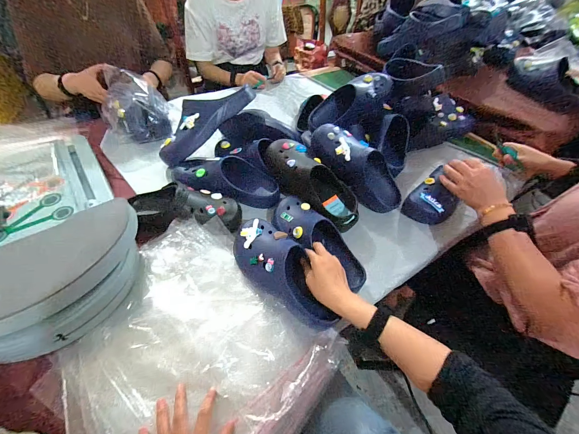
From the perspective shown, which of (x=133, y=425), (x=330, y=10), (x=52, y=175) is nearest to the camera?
(x=133, y=425)

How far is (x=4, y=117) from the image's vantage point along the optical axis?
5.424ft

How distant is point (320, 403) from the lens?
1.424 ft

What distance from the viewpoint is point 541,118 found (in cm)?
88.1

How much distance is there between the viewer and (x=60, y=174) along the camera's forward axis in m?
0.589

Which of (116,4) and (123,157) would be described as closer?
(123,157)

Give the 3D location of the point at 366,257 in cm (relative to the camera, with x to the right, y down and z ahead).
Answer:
(17.3, 9.2, 58.9)

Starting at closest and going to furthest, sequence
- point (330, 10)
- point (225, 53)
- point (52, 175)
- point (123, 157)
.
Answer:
1. point (52, 175)
2. point (123, 157)
3. point (225, 53)
4. point (330, 10)

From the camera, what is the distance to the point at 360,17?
1.458 meters

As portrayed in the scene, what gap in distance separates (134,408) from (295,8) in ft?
5.921

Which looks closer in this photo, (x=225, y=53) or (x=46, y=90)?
(x=46, y=90)

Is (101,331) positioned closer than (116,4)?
Yes

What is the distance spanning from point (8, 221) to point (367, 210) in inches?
29.21

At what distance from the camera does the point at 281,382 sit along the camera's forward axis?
1.369 ft

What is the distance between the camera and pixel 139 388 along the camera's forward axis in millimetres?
397

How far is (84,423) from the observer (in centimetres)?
36.6

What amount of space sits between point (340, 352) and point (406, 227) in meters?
0.627

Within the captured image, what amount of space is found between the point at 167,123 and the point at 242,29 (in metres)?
0.573

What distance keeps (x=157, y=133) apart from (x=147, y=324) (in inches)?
21.85

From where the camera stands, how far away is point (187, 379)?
16.13 inches

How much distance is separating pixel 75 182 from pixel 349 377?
1058mm

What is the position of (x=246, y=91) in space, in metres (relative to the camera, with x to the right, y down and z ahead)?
(-0.113, -0.327, 0.682)

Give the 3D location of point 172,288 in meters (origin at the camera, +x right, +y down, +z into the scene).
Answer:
(-0.219, 0.134, 0.489)
